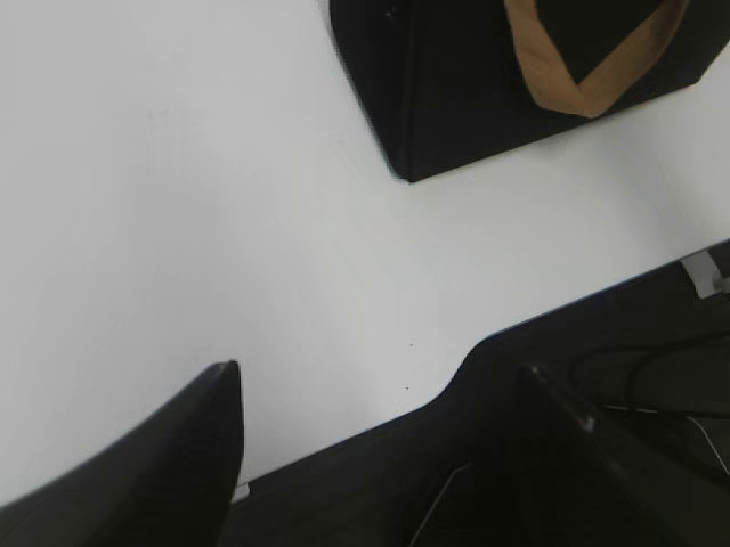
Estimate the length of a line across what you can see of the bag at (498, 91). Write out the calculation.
Real span ≈ 24.5 cm
Edges: (355, 91), (674, 91)
Span in pixels = 674 - 355 = 319 px
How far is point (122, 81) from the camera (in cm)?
45.3
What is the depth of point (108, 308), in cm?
38.3
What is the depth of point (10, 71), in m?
0.456
